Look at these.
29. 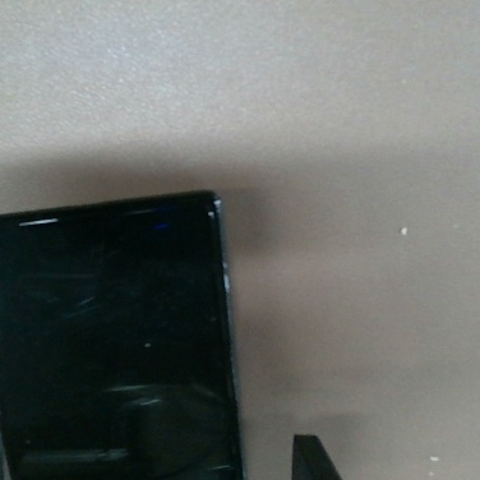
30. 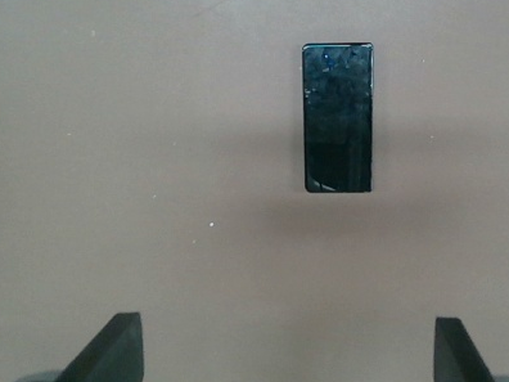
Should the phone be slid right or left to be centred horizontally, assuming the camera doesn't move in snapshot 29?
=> right
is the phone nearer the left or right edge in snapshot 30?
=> right
